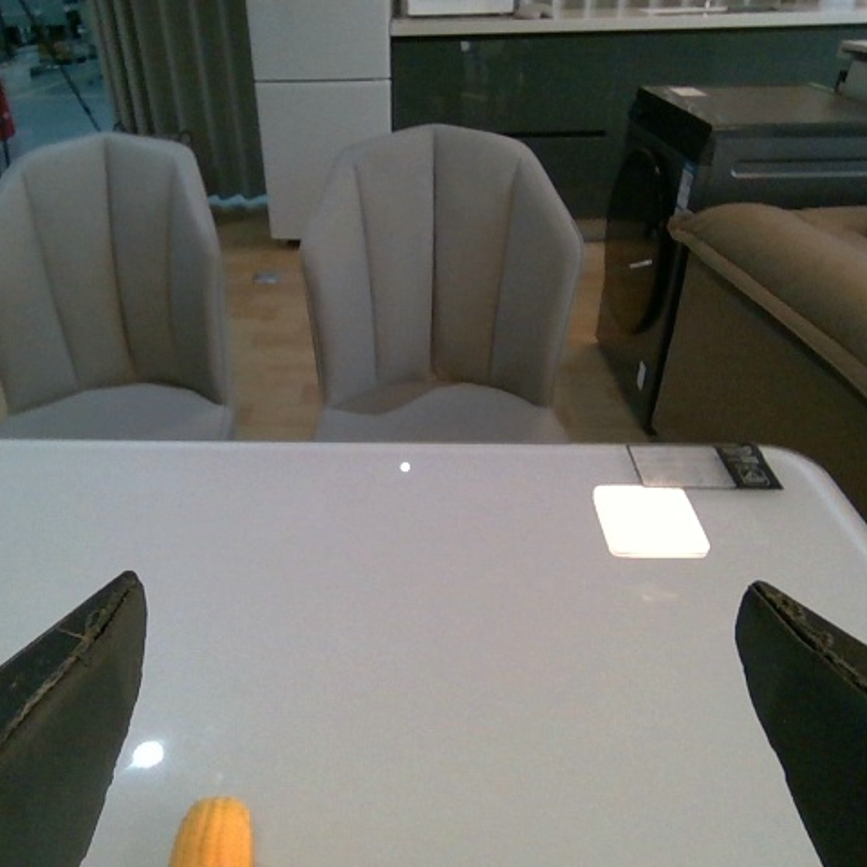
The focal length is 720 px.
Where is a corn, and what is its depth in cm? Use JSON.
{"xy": [214, 837], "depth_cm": 36.9}
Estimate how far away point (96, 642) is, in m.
0.08
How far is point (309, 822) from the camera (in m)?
0.43
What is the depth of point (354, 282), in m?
1.19
